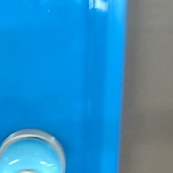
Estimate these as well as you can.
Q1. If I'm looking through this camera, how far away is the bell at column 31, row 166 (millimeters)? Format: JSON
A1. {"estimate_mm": 281}

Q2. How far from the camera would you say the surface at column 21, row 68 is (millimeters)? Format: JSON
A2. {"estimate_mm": 296}

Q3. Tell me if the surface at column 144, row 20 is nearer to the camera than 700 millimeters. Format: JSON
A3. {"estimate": true}

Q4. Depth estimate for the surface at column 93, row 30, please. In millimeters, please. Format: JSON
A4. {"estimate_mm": 287}

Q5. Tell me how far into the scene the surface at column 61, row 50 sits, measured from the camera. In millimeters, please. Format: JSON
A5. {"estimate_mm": 295}

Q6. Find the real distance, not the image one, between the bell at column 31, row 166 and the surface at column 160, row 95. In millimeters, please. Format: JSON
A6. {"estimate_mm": 133}

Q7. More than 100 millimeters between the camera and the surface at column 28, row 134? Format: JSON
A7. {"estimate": true}

